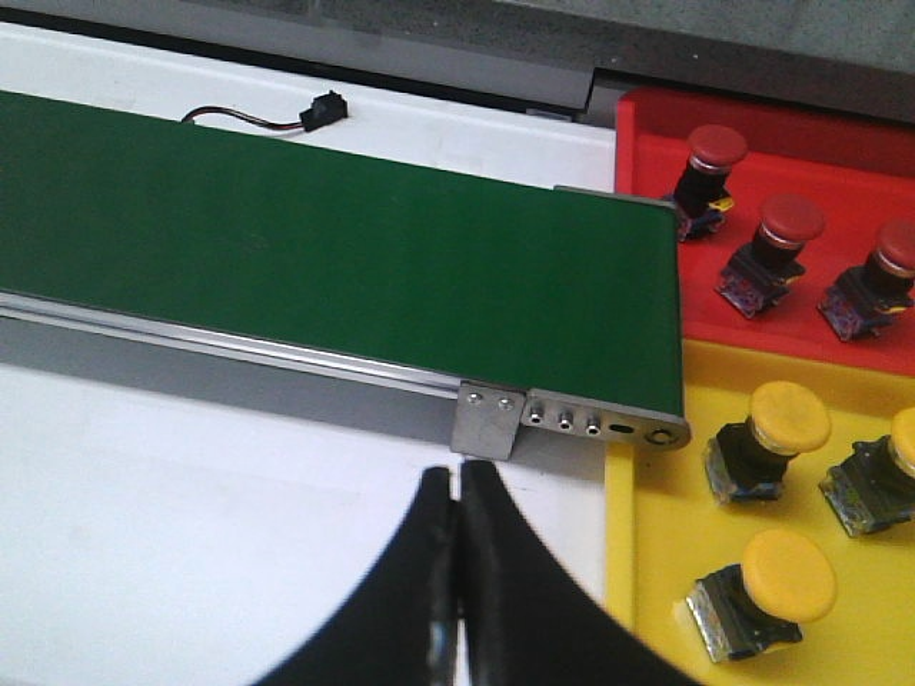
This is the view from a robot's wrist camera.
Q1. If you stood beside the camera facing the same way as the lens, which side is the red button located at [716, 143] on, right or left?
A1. Right

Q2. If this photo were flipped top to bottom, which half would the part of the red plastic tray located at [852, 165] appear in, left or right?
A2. Right

